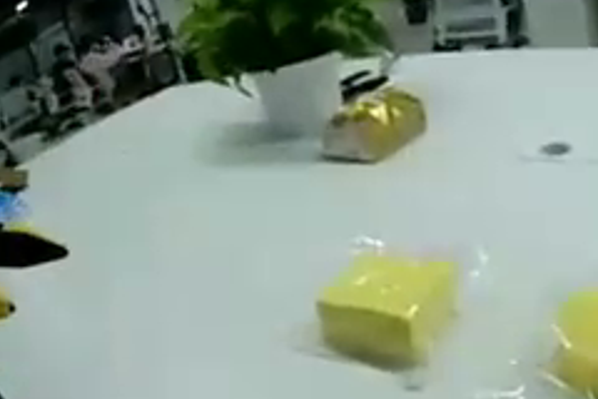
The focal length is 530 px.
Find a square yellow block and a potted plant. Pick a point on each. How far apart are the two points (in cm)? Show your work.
Square yellow block: pixel (384, 310), depth ~ 35.9 cm
Potted plant: pixel (280, 23), depth ~ 73.7 cm
Difference across the image ~ 38.8 cm
Depth difference = 73.7 - 35.9 = 37.8 cm
Straight-line distance = sqrt(difference across the image**2 + depth difference**2) = sqrt(38.8**2 + 37.8**2) = 54.2 cm
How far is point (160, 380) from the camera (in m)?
0.41
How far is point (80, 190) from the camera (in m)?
1.01
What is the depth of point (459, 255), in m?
0.47
